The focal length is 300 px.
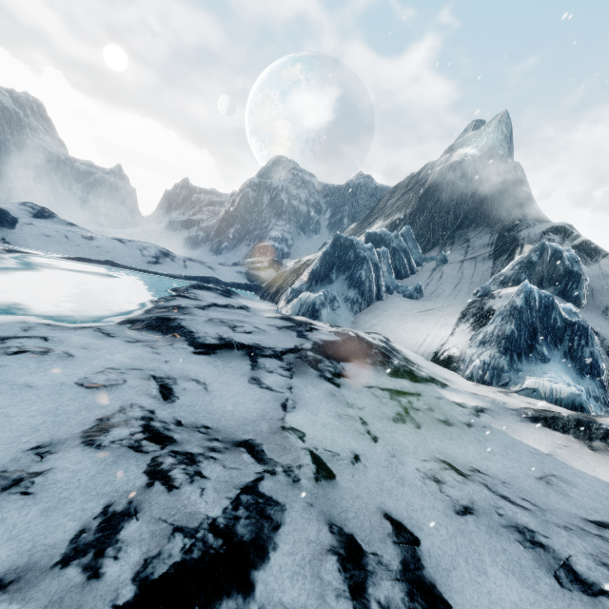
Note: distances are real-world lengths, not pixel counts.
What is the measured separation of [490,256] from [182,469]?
35521 mm

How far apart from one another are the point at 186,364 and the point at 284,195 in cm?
6901

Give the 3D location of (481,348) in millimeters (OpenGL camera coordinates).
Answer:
(9701, -2432, -16734)

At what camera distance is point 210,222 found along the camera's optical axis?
69438mm

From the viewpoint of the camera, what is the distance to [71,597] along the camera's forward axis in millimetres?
2305

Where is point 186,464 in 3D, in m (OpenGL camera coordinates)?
(-1.54, -2.11, -4.00)

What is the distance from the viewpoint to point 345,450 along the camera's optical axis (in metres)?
5.90

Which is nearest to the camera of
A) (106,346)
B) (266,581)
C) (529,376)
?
(266,581)

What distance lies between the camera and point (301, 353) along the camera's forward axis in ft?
34.5

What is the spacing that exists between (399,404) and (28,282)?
19.4 m

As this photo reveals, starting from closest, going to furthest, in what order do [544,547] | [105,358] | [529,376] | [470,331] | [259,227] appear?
[544,547] < [105,358] < [529,376] < [470,331] < [259,227]

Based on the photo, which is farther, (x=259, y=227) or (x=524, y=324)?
(x=259, y=227)

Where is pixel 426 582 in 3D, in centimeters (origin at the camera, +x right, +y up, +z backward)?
(145, -329, -360)

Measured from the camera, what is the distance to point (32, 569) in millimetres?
2492

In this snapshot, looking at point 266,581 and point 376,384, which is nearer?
point 266,581

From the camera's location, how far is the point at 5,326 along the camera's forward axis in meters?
8.72

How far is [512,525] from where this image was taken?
4918mm

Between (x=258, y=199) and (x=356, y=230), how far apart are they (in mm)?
35197

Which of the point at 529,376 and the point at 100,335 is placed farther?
the point at 529,376

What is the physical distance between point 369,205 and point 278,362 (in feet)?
228

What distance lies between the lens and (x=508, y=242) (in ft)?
105

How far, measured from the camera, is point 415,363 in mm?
15070

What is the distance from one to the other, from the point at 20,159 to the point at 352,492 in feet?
308
